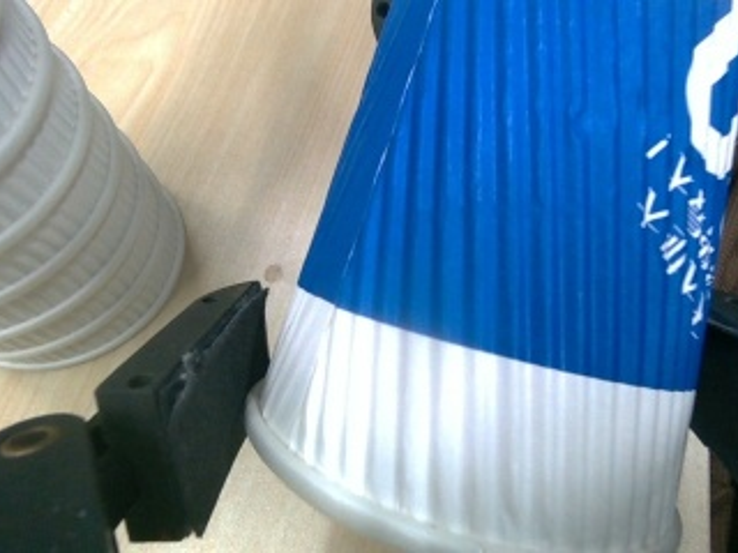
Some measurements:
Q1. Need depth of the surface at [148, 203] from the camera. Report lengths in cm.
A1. Roughly 15.8 centimeters

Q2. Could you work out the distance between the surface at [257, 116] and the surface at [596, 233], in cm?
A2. Roughly 17.6 centimeters

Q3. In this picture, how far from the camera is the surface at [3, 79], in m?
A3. Roughly 0.103 meters

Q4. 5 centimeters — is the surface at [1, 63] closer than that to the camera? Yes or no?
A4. No

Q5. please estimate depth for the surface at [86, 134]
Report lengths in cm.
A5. Roughly 12.6 centimeters

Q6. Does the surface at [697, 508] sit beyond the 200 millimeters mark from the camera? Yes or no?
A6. No

